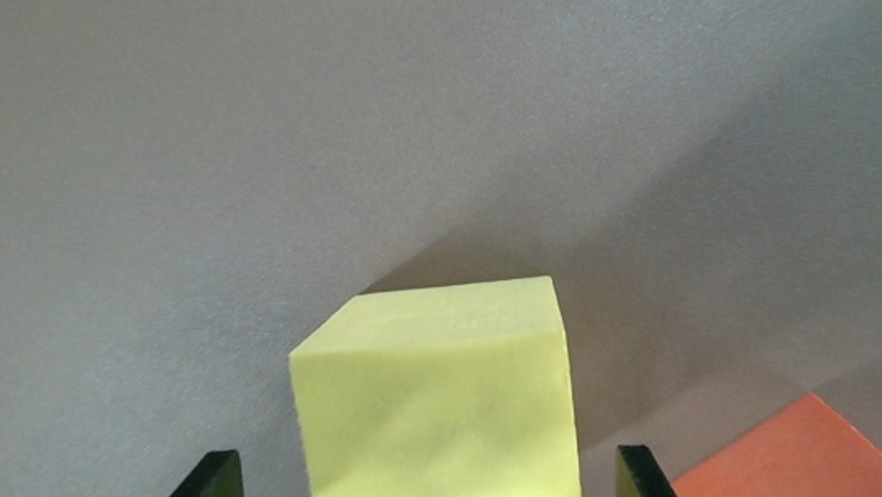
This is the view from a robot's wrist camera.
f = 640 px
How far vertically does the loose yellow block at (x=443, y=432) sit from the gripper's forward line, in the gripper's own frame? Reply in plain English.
Around 1.7 centimetres up, I think.
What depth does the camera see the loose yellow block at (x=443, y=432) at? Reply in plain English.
Maybe 14.0 centimetres.
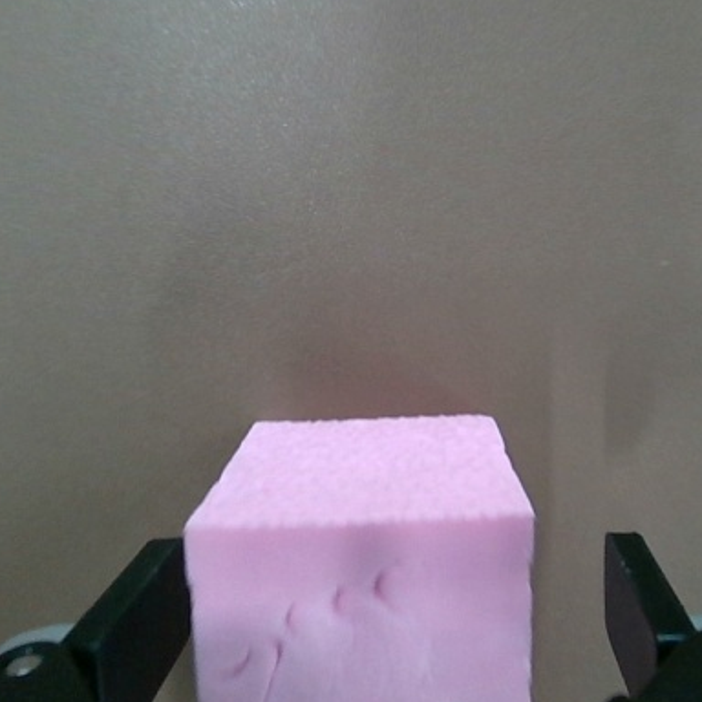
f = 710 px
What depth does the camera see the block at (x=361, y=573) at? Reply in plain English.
Maybe 11.7 centimetres.
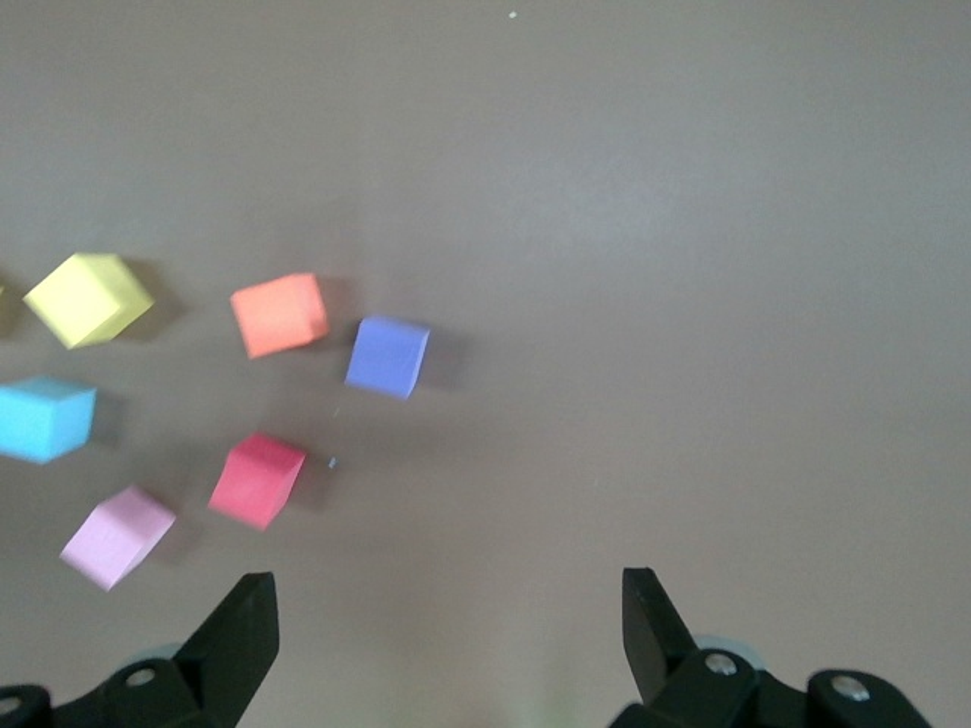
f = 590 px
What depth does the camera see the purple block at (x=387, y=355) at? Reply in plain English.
Maybe 54.6 centimetres.
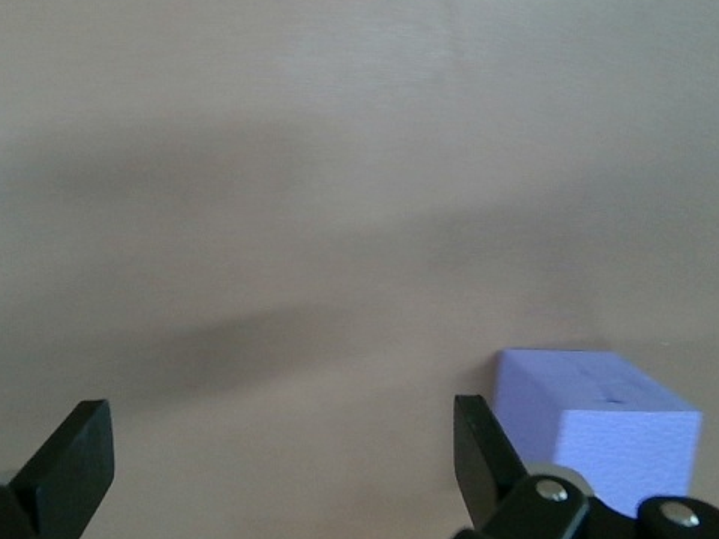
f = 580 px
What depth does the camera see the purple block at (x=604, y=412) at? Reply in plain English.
Maybe 22.9 centimetres.
